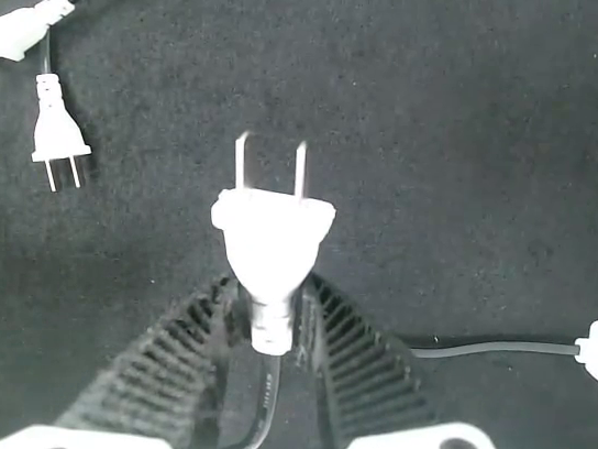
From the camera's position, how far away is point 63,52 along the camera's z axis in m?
0.227

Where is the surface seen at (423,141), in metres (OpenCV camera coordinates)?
(0.057, -0.038, 0.228)

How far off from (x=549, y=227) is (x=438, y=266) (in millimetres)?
54

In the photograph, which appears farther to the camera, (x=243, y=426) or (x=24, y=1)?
(x=243, y=426)

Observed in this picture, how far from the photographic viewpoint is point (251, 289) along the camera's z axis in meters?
0.115

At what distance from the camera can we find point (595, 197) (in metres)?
0.229

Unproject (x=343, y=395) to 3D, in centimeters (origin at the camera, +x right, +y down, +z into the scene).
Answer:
(0.8, 3.0, 8.9)

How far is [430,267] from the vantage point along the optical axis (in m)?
0.239

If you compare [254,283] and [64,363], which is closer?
[254,283]

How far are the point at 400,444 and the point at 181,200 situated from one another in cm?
18.3

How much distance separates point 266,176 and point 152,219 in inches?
2.34

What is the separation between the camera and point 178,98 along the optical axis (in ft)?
0.750

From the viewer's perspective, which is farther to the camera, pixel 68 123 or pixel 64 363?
pixel 64 363

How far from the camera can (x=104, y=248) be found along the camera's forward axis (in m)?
0.245

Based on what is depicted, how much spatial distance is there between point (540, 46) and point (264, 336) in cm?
18.1

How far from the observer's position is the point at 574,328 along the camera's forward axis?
0.242 m

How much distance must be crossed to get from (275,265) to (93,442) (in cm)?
4.9

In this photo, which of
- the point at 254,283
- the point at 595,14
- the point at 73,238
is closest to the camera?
the point at 254,283

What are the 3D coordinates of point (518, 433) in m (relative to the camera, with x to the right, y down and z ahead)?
(0.110, 0.105, 0.254)

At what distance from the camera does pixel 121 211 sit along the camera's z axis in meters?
0.241

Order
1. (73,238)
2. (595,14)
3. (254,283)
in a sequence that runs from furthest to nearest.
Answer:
(73,238) > (595,14) > (254,283)

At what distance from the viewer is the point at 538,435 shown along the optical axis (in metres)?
0.253

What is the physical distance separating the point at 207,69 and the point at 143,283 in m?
0.107
